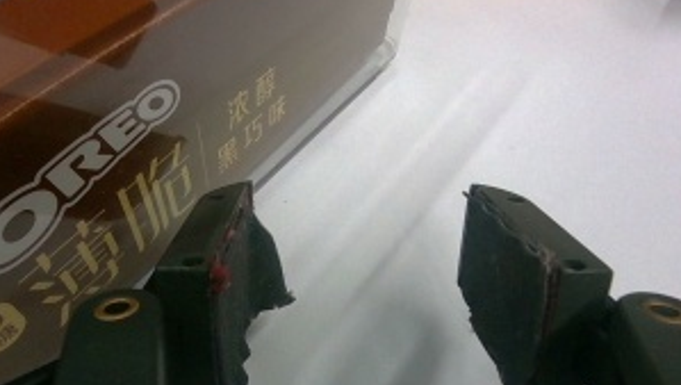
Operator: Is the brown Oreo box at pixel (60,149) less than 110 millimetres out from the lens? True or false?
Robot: True.
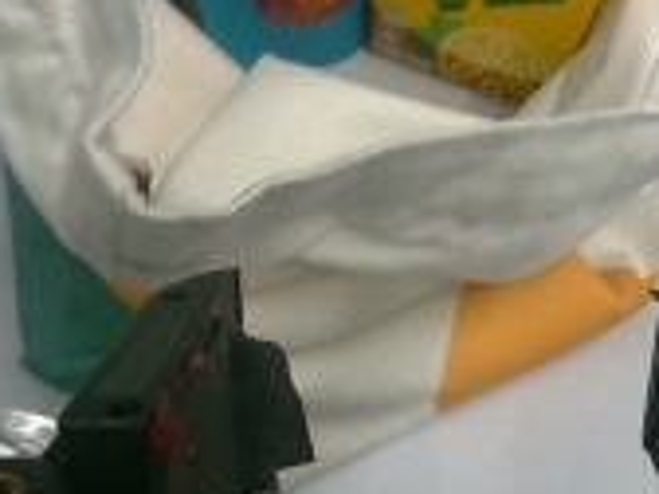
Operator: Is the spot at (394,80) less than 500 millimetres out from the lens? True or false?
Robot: True.
